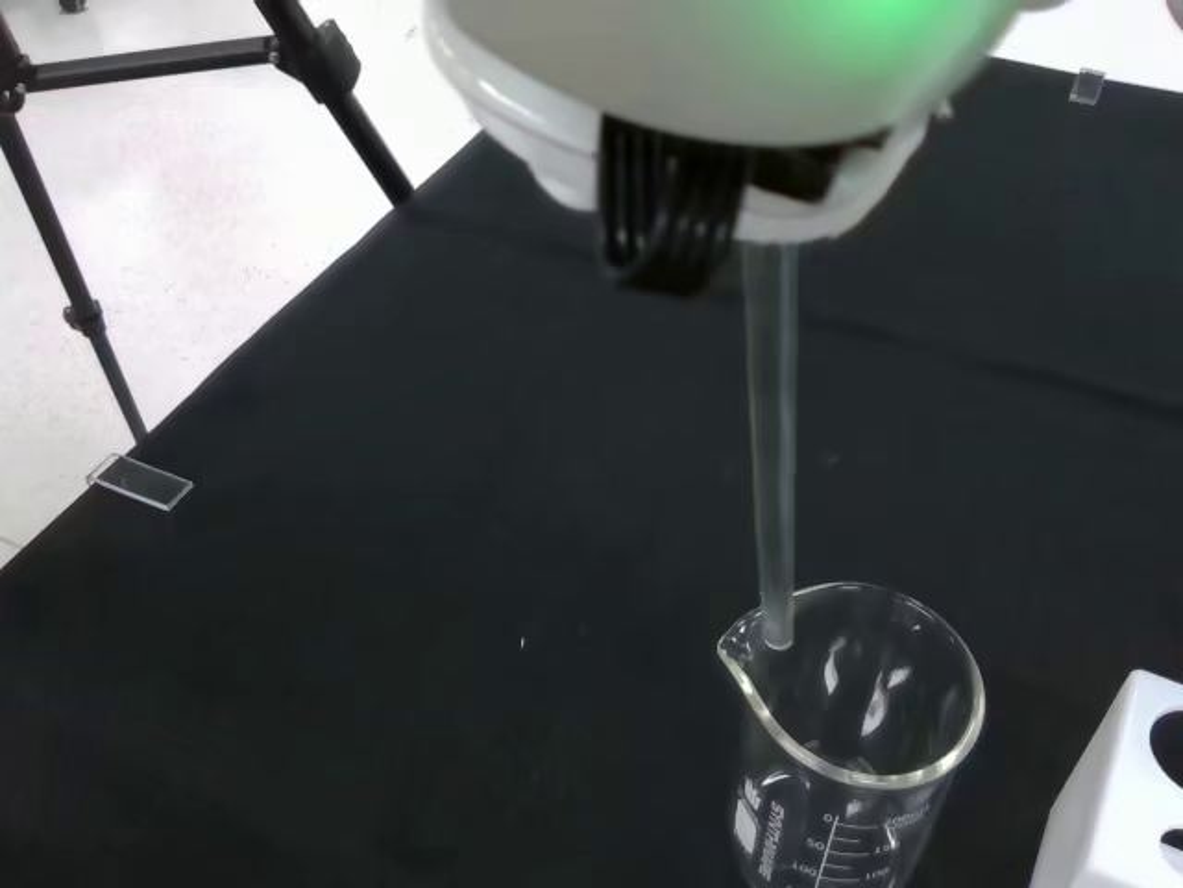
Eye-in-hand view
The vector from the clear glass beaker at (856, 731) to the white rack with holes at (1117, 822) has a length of 8.6 cm.
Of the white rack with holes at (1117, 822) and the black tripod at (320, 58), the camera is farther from the black tripod.
